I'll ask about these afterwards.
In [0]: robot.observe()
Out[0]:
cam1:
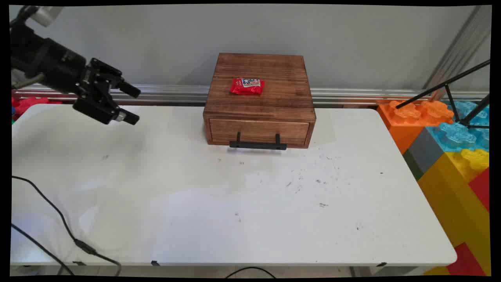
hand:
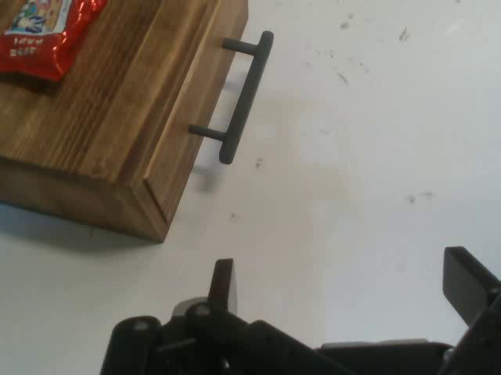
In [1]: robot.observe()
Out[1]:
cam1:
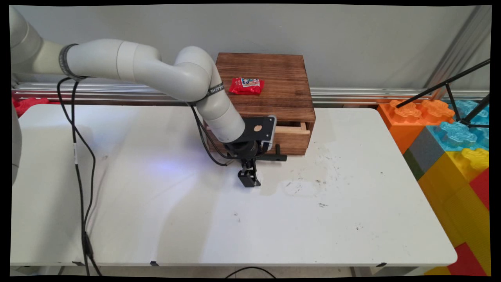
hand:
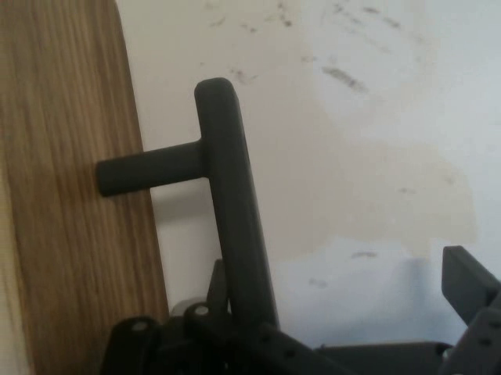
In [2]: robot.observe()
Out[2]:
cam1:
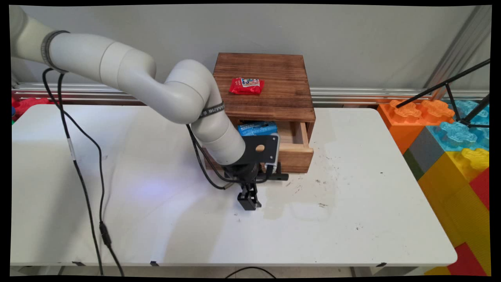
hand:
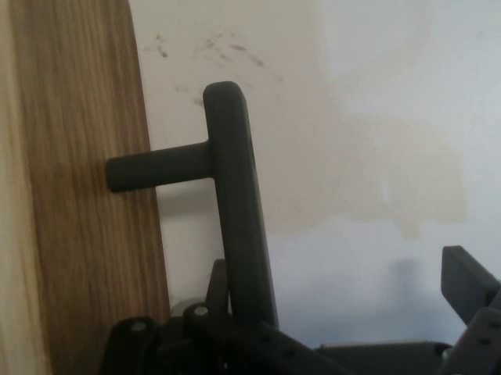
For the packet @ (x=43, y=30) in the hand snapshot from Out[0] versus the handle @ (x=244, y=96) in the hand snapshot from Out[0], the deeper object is the handle.
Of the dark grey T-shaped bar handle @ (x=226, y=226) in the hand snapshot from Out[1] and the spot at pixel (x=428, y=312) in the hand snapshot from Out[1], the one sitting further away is the spot at pixel (x=428, y=312) in the hand snapshot from Out[1].
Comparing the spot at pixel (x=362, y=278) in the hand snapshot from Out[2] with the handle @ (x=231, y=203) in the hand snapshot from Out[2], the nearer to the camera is the handle @ (x=231, y=203) in the hand snapshot from Out[2].
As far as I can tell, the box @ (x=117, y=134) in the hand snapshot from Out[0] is 42 centimetres from the camera.
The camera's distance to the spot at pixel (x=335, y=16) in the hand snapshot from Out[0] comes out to 67 centimetres.
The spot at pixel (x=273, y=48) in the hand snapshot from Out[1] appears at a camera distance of 24 centimetres.
